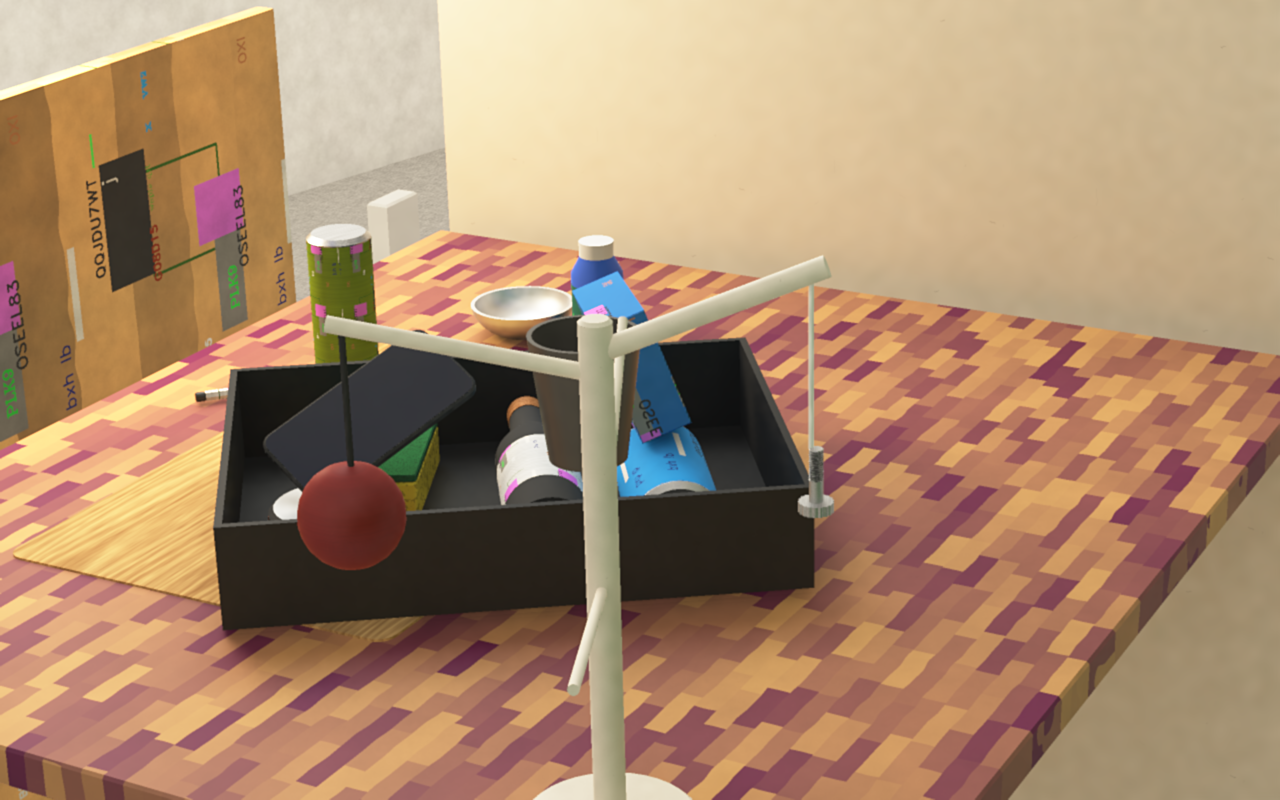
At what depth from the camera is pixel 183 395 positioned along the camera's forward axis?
81.44 inches

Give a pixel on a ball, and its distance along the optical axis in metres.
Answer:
[351,515], 1.313 metres

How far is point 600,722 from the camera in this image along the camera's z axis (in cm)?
136.7

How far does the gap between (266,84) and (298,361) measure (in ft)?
1.583

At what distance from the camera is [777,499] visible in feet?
5.467

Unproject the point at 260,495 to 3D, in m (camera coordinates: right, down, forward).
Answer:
(-0.284, 0.071, 1.856)

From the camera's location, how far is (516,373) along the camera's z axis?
1927 millimetres

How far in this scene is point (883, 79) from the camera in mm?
2228

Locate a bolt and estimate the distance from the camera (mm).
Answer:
(816, 497), 1311 mm

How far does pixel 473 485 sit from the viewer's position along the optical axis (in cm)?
186.5

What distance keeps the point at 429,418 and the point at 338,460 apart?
0.072 m

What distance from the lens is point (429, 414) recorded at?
1776 millimetres

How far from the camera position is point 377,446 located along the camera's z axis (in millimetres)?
1764

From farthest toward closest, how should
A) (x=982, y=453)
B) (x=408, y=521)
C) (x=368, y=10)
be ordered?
(x=368, y=10) > (x=982, y=453) > (x=408, y=521)

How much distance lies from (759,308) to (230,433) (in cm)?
61.9

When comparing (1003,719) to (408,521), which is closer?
(1003,719)

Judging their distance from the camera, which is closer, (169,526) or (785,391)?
(169,526)

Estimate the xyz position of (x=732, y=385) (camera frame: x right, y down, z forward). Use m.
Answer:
(0.073, -0.011, 1.951)

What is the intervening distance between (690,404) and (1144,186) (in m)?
0.477
